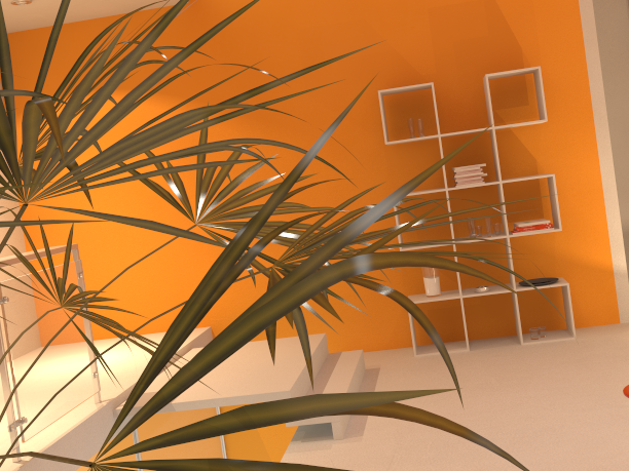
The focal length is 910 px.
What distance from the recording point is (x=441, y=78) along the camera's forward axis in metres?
7.00

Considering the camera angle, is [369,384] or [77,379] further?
[369,384]

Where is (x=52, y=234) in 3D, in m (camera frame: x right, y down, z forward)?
(-2.15, -0.01, 7.52)

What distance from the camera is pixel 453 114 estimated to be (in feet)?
23.0

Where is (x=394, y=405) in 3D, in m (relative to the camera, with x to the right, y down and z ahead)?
(0.09, 0.19, 1.05)

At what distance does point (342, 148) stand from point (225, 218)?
443 cm

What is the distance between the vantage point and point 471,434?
102 cm

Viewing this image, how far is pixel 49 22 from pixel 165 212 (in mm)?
1776

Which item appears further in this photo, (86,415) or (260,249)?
(86,415)

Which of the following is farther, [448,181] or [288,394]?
[448,181]

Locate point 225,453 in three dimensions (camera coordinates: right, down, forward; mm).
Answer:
(-722, 1769, 7466)

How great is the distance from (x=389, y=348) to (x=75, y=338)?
3042mm

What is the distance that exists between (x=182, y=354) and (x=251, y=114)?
6.52ft

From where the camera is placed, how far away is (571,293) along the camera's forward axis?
7.01 metres

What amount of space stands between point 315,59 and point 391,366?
8.05 ft

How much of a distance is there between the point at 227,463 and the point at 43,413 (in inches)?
140

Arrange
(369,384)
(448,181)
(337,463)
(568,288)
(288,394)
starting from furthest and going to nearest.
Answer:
1. (448,181)
2. (568,288)
3. (369,384)
4. (288,394)
5. (337,463)

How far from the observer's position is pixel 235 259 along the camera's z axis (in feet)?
3.82

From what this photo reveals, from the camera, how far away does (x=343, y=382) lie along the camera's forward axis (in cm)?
567

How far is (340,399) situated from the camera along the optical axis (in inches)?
37.1

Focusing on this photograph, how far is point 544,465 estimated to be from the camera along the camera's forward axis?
414 centimetres

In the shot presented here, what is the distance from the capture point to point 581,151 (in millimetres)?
6914

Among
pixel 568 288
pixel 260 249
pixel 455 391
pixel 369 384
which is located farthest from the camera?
pixel 568 288
